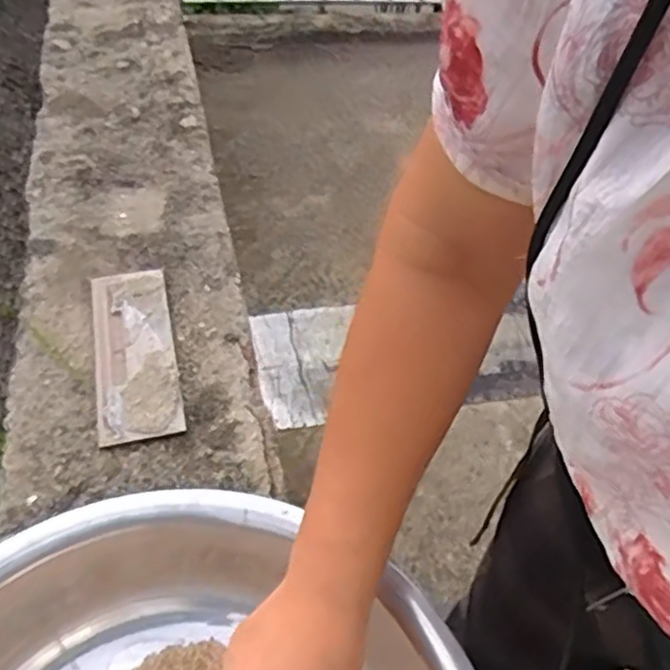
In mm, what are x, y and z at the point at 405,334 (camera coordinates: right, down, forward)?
(37, 0, 362)

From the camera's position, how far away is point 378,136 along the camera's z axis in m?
2.271

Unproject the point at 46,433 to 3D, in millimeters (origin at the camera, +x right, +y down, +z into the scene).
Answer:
(-268, 91, 642)

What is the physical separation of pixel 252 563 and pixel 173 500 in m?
0.074

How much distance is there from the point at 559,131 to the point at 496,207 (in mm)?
118

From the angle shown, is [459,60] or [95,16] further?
[95,16]

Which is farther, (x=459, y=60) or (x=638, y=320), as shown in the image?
(x=459, y=60)

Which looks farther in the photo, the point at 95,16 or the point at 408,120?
the point at 408,120

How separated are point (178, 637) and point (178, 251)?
0.466m

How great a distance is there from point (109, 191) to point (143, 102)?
228 millimetres

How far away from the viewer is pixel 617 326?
222 millimetres

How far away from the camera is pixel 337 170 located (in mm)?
2104

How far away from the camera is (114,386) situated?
2.196 feet

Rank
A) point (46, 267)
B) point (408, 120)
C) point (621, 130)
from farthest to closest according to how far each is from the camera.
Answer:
point (408, 120)
point (46, 267)
point (621, 130)

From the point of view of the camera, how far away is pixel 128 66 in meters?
1.152

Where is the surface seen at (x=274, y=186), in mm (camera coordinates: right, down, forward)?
(-175, -432, 2012)

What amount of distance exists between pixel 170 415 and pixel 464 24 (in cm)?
47.1

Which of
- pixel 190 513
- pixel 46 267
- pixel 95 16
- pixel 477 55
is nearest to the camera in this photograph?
pixel 477 55

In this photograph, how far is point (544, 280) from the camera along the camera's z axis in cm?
24.4

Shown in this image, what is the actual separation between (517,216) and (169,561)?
331 millimetres

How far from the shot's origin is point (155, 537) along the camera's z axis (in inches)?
18.80

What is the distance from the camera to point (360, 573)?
14.37 inches

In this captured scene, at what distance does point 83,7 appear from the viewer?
1317mm
